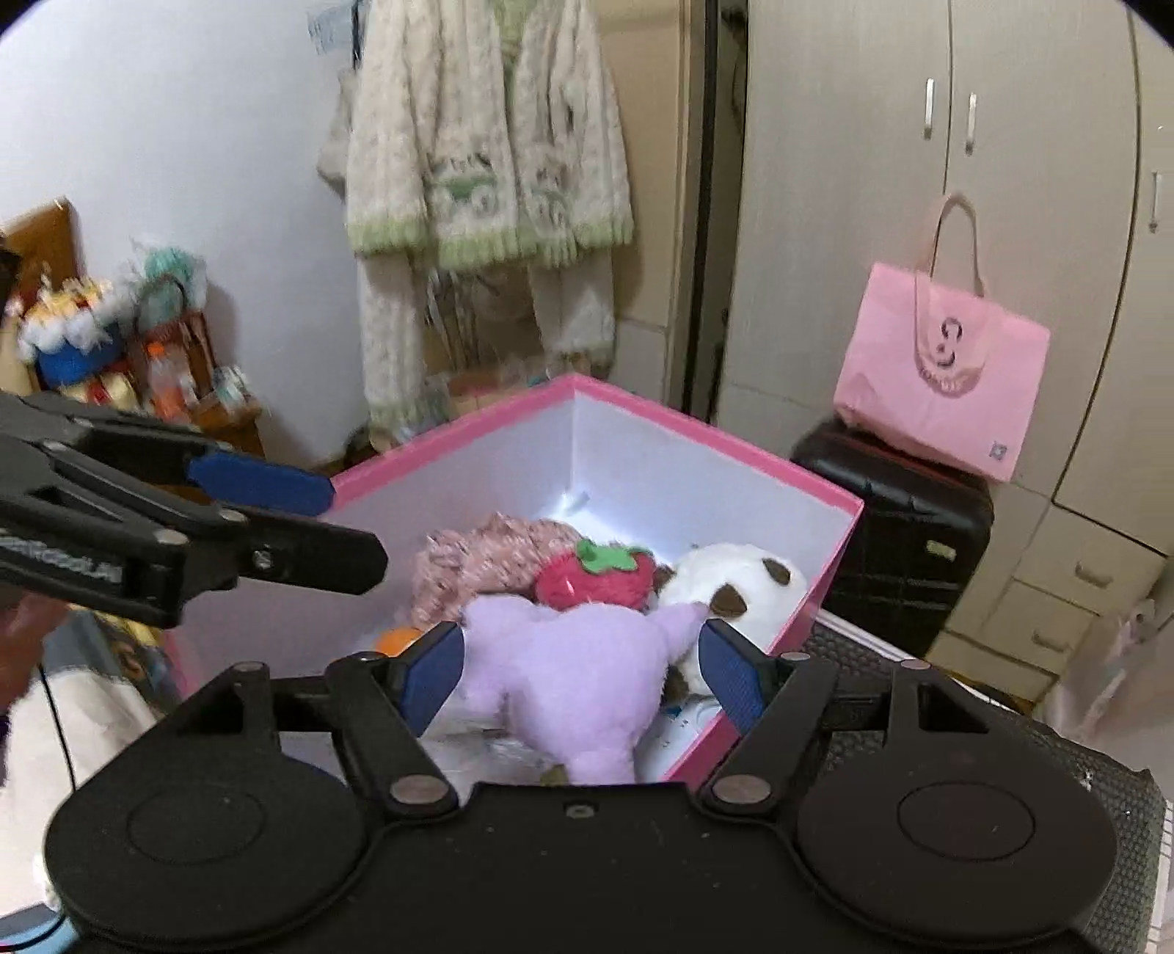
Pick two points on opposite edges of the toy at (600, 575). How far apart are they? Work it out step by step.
Real size ≈ 6.2 cm
Edges: (538, 575), (653, 575)
Size in pixels = 653 − 538 = 115 px
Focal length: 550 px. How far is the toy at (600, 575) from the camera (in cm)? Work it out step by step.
Distance from the camera = focal length × real size ÷ size in pixels = 550 × 6.2 ÷ 115 = 29.7 cm
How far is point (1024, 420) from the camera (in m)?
0.60
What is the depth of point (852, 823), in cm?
4.4
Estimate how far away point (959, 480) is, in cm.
71.9
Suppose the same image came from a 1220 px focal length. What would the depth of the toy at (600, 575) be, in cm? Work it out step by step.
Distance from the camera = focal length × real size ÷ size in pixels = 1220 × 6.2 ÷ 115 = 65.8 cm
